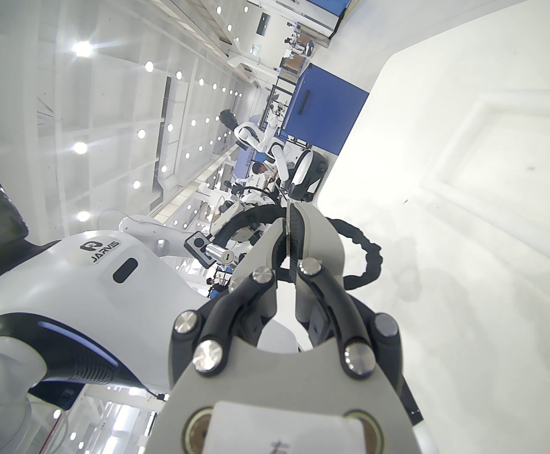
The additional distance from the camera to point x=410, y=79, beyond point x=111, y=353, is 17.2 cm.
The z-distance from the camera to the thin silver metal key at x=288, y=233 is 12.3 cm.
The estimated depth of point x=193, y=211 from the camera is 620.4 cm.
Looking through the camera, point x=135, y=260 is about 46.5 cm away.
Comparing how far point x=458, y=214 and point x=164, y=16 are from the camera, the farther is point x=164, y=16.
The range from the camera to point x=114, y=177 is 393.9 cm.
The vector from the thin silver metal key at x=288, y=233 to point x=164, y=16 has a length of 578.4 cm.
